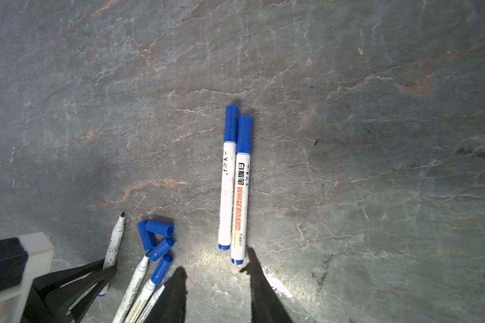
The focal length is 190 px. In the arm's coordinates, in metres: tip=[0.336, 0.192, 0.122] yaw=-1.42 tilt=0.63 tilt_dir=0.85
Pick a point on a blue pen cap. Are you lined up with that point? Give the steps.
Blue pen cap: at (246, 119)
Spot straight below the gripper: (262, 221)
Gap right in the image ≈ -0.012 m
Gap up in the image ≈ 0.093 m
Image right, in the arm's axes = (cos(yaw), sin(yaw)) = (cos(-1.42), sin(-1.42)) = (0.150, -0.989)
Image up, in the arm's axes = (-sin(yaw), cos(yaw)) = (0.989, 0.150)
Move = gap right * image right + gap up * image up = -0.012 * (0.150, -0.989) + 0.093 * (0.989, 0.150) = (0.090, 0.026) m
Target = tip + move = (0.336, 0.192) + (0.090, 0.026) = (0.426, 0.218) m
Distance to move = sqrt(0.090^2 + 0.026^2) = 0.094 m
Lined up (within 0.02 m)? 0.094 >= 0.02, so no
